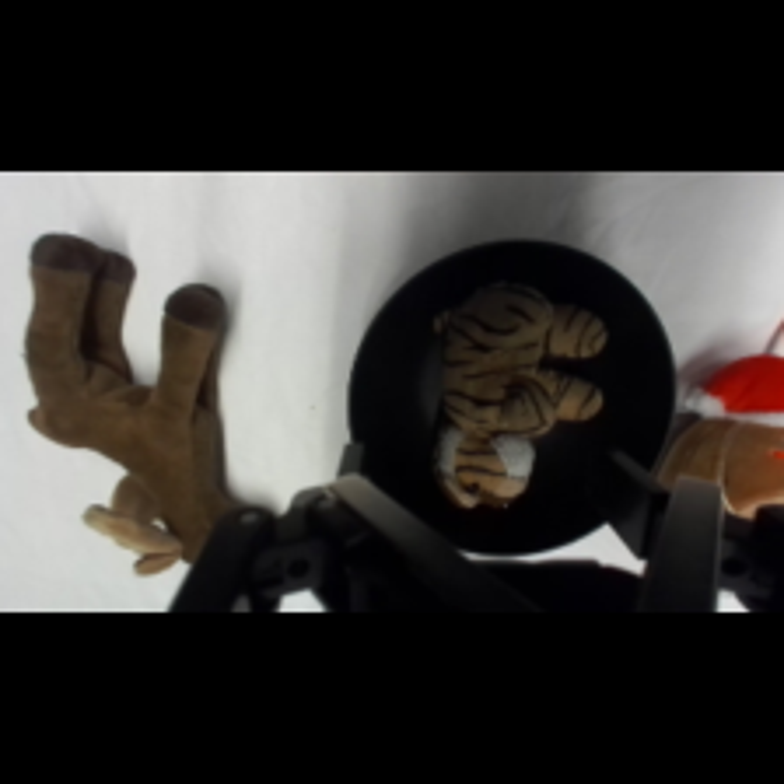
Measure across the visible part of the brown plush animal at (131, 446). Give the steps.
Physical size ≈ 19.8 cm
Edges: (121, 253), (139, 571)
Size in the image = sqrt((139 - 121)^2 + (571 - 253)^2) = 319 px
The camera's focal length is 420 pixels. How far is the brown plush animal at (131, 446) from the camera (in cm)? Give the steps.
Depth = focal length * physical size / size in the image = 420 * 19.8 / 319 = 26.1 cm
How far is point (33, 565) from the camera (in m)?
0.330
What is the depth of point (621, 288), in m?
0.219
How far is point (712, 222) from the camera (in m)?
0.257
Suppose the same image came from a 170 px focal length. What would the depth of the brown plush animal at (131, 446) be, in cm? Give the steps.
Depth = focal length * physical size / size in the image = 170 * 19.8 / 319 = 10.6 cm
